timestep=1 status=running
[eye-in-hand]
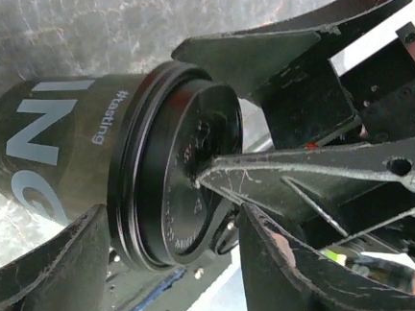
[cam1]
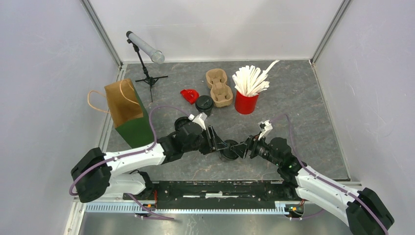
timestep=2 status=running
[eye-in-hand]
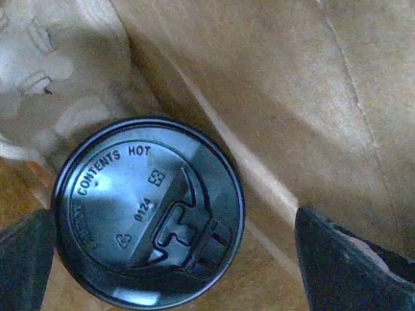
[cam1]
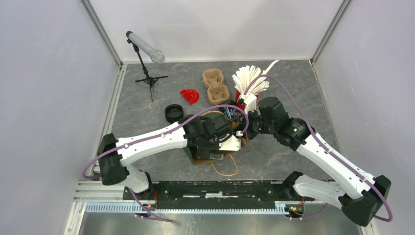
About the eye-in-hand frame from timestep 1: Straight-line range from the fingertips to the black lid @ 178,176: fifteen millimetres.
